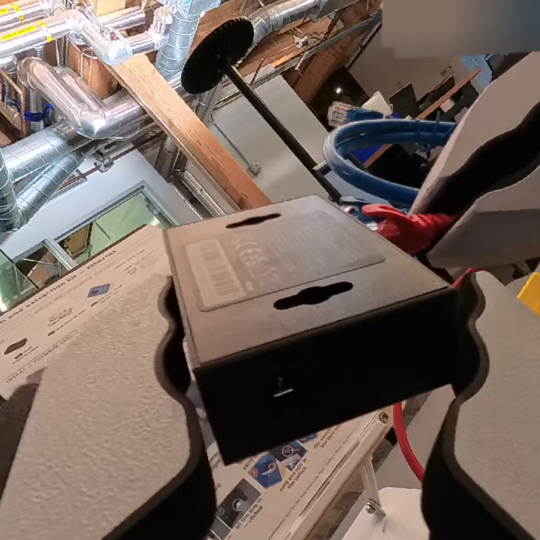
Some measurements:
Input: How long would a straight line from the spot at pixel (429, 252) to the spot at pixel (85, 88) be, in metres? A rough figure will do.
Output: 3.92 metres
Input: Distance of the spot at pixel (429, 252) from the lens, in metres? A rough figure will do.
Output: It's 0.14 metres away.
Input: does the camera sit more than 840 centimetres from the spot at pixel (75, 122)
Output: No
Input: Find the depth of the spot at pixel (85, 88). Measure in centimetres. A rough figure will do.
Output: Around 364 centimetres.
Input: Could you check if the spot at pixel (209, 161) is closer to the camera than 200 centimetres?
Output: No
